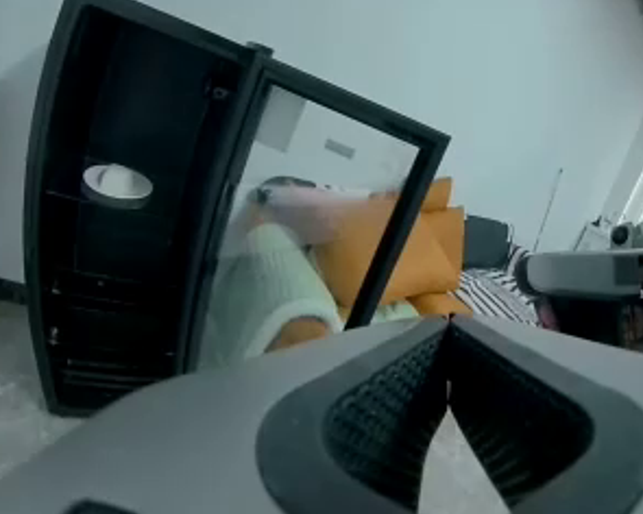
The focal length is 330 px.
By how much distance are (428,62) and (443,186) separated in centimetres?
61.2

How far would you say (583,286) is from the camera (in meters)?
0.161

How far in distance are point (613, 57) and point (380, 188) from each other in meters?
2.577

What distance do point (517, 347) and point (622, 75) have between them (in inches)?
123.03

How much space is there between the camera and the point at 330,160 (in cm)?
60.8

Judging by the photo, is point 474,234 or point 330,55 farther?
point 474,234

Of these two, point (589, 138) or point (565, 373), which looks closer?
point (565, 373)

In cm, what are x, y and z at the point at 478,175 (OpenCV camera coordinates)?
(85.3, -42.7, 163.6)

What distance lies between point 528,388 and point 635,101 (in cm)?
355.0

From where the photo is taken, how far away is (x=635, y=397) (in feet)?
0.164

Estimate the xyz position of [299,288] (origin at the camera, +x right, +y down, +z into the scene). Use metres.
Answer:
(-0.049, 0.071, 0.792)

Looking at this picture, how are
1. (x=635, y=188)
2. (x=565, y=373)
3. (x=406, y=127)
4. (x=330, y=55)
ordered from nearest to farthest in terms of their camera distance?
(x=565, y=373)
(x=406, y=127)
(x=330, y=55)
(x=635, y=188)

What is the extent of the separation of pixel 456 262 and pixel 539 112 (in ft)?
3.597

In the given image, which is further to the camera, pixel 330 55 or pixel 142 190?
pixel 330 55

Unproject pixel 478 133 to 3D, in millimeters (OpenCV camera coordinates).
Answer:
(796, -620, 1482)

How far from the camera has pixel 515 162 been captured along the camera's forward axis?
1.684 m

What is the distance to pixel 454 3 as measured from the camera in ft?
3.422

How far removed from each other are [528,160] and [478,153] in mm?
491

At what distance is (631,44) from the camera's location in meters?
1.466

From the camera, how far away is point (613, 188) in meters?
2.384

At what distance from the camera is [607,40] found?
4.516ft

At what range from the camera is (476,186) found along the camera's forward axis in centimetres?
167.1

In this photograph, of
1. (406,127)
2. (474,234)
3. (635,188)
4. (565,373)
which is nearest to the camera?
(565,373)
